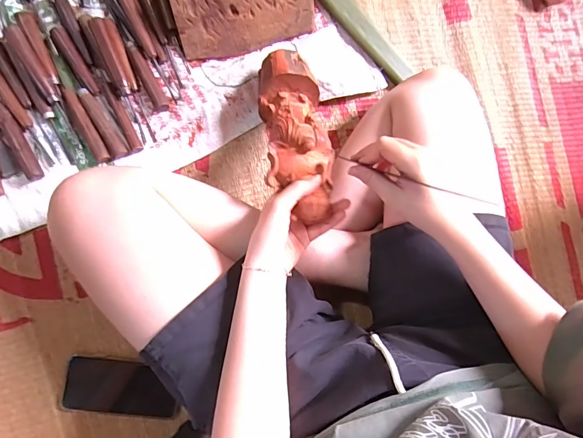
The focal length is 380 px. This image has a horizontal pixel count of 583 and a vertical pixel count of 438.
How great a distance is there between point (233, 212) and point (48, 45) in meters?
0.378

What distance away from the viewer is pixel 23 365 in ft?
1.744

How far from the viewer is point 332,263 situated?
49.1cm

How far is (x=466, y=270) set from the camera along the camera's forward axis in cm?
38.7

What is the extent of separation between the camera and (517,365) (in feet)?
1.248

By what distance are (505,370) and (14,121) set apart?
0.681m

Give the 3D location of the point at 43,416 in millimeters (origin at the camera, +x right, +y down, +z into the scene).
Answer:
(-342, 273, 529)

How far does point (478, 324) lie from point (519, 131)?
410 millimetres

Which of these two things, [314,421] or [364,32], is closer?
[314,421]

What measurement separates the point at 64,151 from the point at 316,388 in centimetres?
47.7

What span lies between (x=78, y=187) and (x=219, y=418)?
10.90 inches

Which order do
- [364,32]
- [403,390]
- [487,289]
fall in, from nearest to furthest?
[403,390]
[487,289]
[364,32]

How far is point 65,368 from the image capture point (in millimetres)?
539

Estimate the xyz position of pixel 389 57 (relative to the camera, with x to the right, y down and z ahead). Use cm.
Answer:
(15.4, -25.4, 60.2)

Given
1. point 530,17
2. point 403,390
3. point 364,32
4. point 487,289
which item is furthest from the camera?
point 530,17

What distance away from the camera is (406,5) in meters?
0.632

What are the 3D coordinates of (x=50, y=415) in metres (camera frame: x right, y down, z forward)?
(-0.335, 0.273, 0.531)

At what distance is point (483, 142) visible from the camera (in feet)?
1.682

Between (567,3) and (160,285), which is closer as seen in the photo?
(160,285)

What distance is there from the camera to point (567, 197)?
66.1 cm

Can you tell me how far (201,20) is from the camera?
546 millimetres

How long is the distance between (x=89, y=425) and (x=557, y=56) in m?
0.955

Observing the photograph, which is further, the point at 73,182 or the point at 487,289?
the point at 73,182
